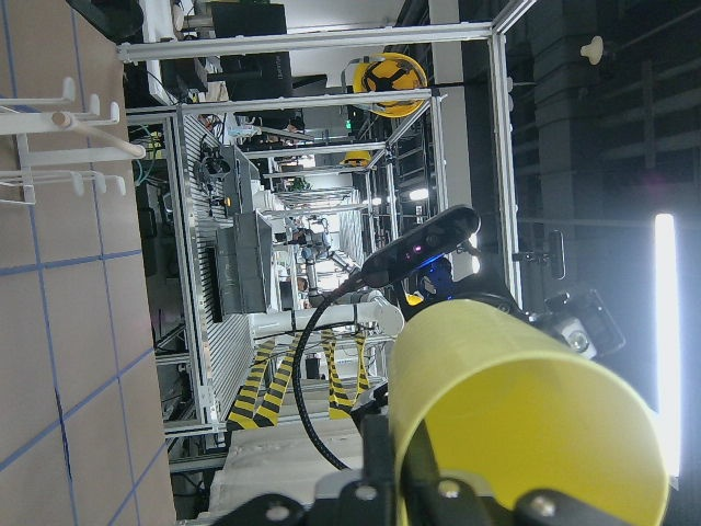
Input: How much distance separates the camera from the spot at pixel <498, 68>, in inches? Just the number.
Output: 49.2
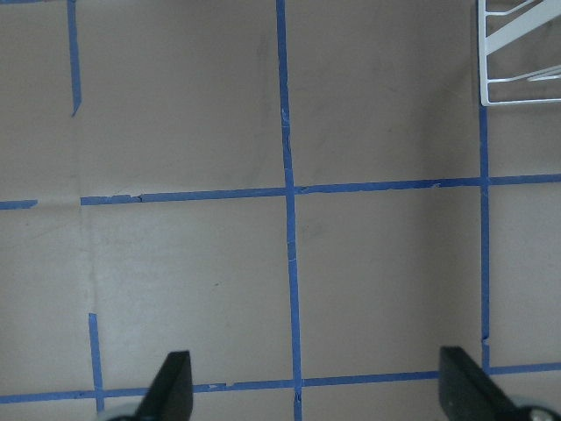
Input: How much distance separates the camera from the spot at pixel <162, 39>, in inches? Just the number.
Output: 18.7
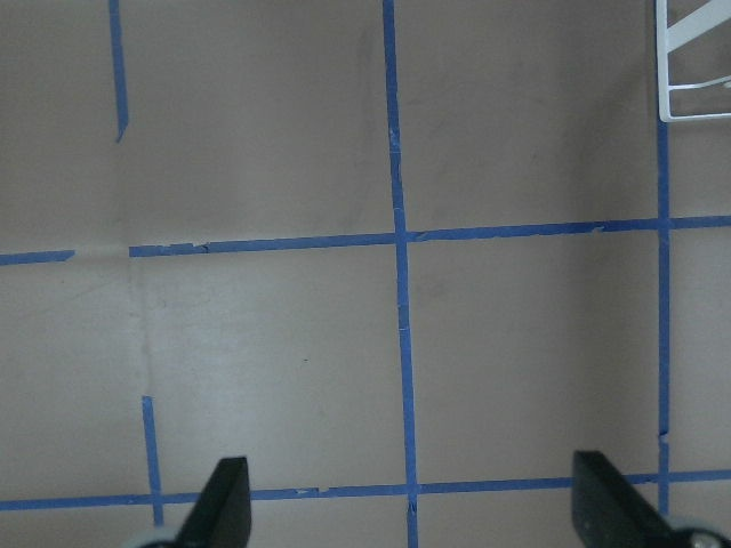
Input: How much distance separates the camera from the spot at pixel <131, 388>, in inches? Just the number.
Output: 19.7
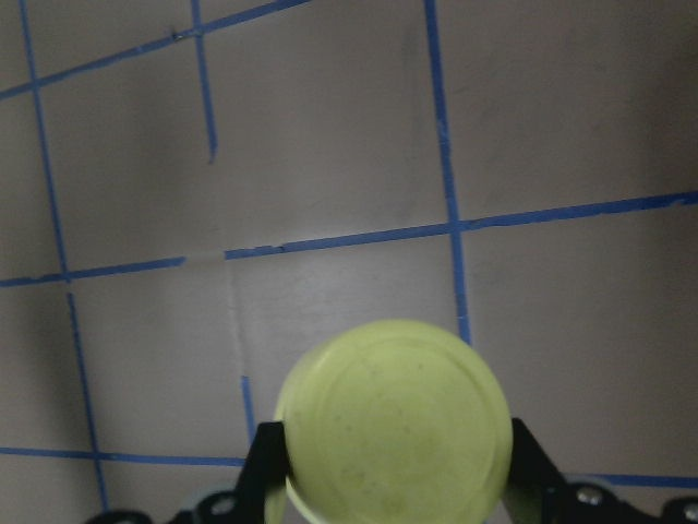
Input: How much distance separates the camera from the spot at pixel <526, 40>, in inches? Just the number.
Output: 16.8
